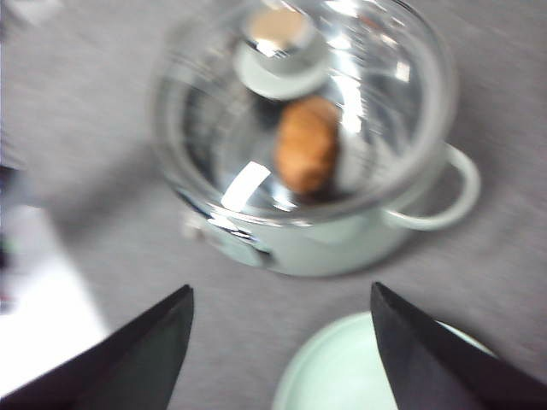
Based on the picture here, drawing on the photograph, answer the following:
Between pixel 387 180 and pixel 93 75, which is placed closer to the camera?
pixel 387 180

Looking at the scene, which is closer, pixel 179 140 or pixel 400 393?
pixel 400 393

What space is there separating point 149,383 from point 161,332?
0.011 metres

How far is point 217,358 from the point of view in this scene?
14.42 inches

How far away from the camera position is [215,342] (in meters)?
0.373

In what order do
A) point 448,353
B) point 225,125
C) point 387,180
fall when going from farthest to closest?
point 225,125 → point 387,180 → point 448,353

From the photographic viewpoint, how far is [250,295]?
0.387 meters

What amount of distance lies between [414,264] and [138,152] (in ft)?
1.161

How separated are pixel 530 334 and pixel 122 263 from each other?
15.78 inches

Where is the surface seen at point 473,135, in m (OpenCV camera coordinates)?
(0.209, -0.074, 0.420)

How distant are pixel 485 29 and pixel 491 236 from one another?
0.907 feet

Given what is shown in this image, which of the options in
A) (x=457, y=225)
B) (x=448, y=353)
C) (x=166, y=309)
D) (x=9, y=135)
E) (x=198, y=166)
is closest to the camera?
(x=448, y=353)

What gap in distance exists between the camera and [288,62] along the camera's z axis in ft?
0.864

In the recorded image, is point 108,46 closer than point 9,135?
No

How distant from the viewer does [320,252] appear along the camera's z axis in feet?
0.985

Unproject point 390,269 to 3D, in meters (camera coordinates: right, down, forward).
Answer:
(0.105, 0.063, 0.373)

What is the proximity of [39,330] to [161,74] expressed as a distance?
30.0 centimetres

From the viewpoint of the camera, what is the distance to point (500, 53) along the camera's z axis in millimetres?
462

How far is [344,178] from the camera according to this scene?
387 millimetres

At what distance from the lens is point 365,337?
1.111 ft

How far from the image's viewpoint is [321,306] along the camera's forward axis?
370 mm

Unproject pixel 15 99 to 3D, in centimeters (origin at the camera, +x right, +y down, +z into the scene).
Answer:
(-39.5, -15.6, 57.8)

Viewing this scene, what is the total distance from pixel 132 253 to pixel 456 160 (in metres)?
0.339
